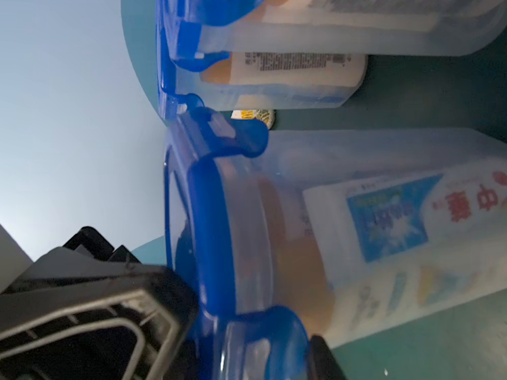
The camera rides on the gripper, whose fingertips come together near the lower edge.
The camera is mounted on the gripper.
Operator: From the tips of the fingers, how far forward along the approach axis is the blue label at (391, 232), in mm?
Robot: It's 27 mm.
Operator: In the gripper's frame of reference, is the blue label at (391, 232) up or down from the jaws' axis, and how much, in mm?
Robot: It's 22 mm up.
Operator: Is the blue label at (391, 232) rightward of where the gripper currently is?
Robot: Yes
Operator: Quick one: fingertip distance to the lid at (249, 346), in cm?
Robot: roughly 1.2 cm
